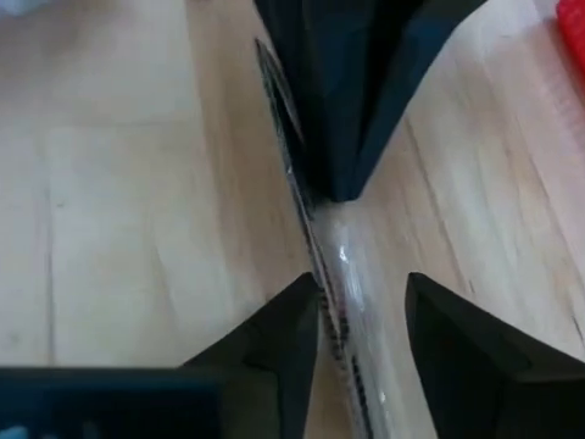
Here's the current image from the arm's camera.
Determine whether point (333, 260) or point (518, 216) is closer to the camera.
point (333, 260)
What's the camera depth reading for point (279, 21) (millimetres)? A rough figure will do. Just the number.
105
Point (72, 315) and point (449, 218): which one is nearer to the camera?
point (72, 315)
What depth would a depth sensor at the camera report for point (413, 32) (millimetres)? A rough figure will do. Just the number.
99
camera to point (111, 338) distance pls
Report lengths in millimetres. A rough figure will do. Just the number.
105
Straight-line distance, point (333, 260) to point (518, 216) (millimetres)? A rough figure will do. Just the number.
79
